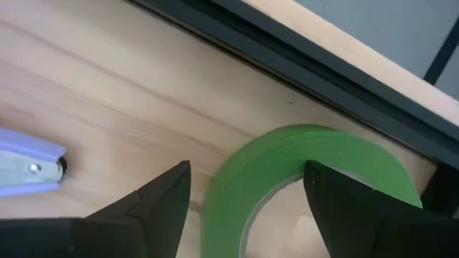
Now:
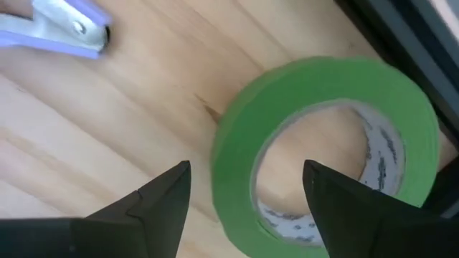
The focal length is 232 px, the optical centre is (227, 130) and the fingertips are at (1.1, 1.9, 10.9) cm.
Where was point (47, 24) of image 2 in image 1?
[4, 174]
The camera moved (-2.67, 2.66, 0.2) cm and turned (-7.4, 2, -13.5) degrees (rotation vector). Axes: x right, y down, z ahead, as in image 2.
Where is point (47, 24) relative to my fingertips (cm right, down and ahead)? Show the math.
Same point in image 1: (4, 174)
Lens distortion: small
With the camera's turn undone = (4, 174) rotated by (7.4, -2, 13.5) degrees = (-12, 89)
Shift in y = 89 - 24 = 65 px
Pixels from centre = 89 - 130 = -41 px
Depth = (focal length × move down - pixels from centre × move ahead) / shift = (232 × 2.66 - (-41) × 0.2) / 65 = (617.12 - (-8.2)) / 65 = 625.32 / 65 = 9.6 cm
Right of the camera = (x - centre x) × depth / focal length = (47 - 227) × 9.6 / 232 = -7.4 cm
Down from the camera = (y - centre y) × depth / focal length = (24 - 130) × 9.6 / 232 = -4.4 cm
From the fingertips = (right, down, depth) - fingertips = (-7.4, -4.4, 9.6) - (1.1, 1.9, 10.9) = (-8.5, -6.3, -1.3) cm
Would closing now pinch that exact spot? no
